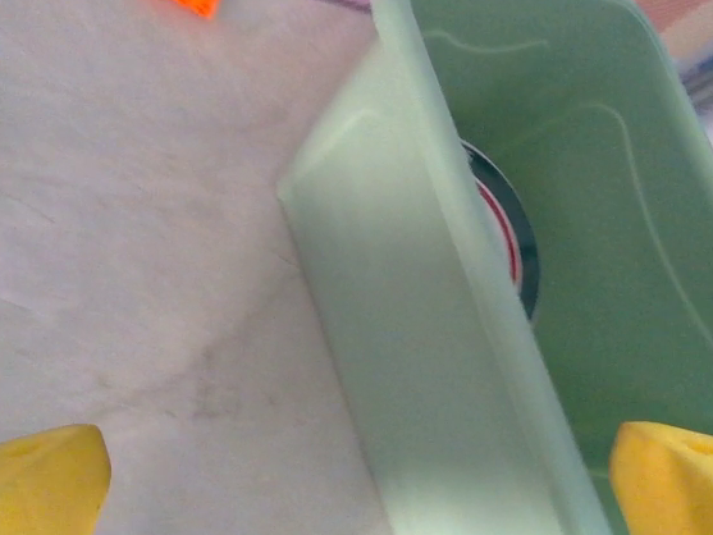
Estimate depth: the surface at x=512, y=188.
That's 16.2 in.
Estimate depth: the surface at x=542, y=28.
That's 12.8 in.
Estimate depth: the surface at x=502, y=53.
That's 13.2 in.
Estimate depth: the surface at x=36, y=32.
That's 12.6 in.
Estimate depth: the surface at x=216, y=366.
That's 12.6 in.
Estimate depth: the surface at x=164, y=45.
That's 14.4 in.
